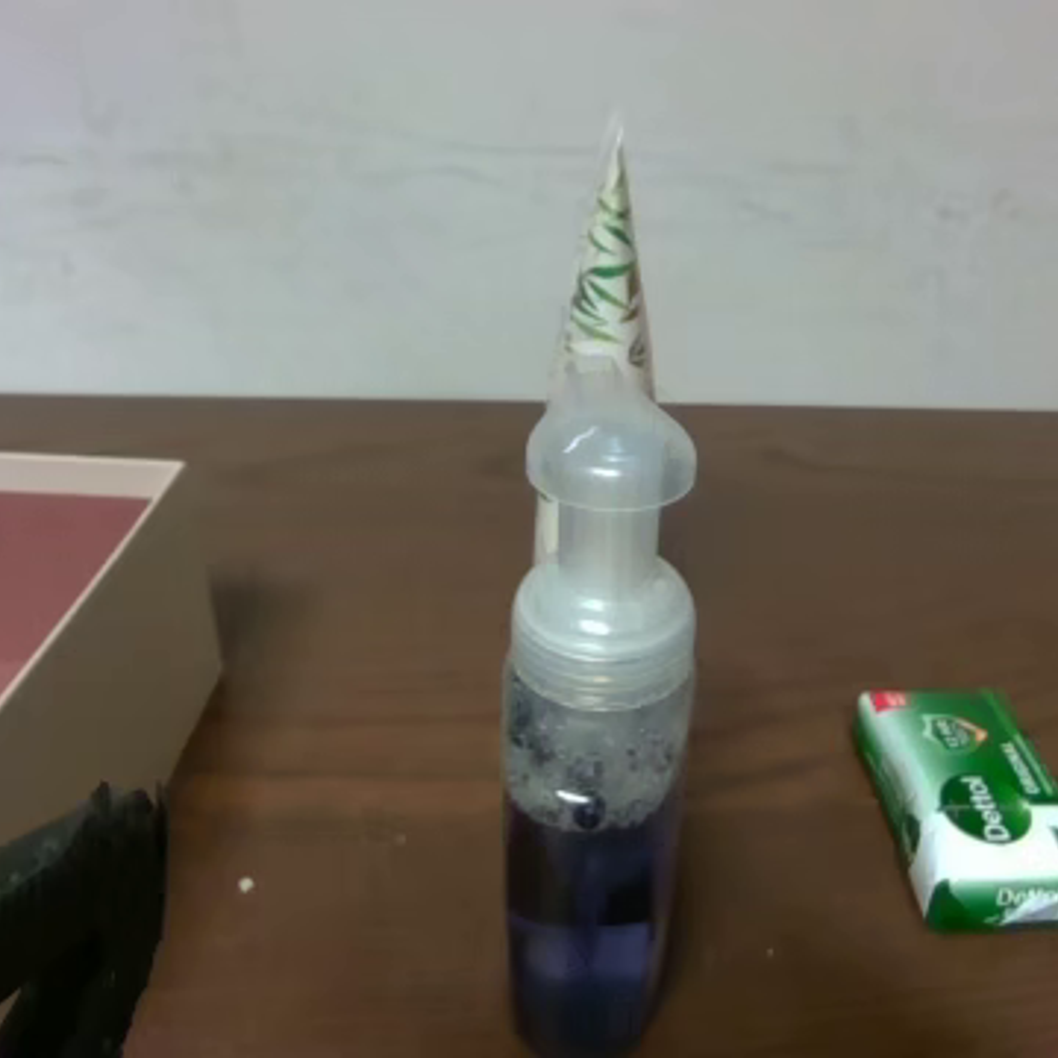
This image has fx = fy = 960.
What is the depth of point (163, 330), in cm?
57.8
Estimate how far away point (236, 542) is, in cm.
45.7
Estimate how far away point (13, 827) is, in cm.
22.2
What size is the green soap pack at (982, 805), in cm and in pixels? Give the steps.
Physical size: about 8.5 cm
Edge pixels: (938, 693), (1029, 925)
Size in pixels = sqrt((1029 - 938)^2 + (925 - 693)^2) = 249 px
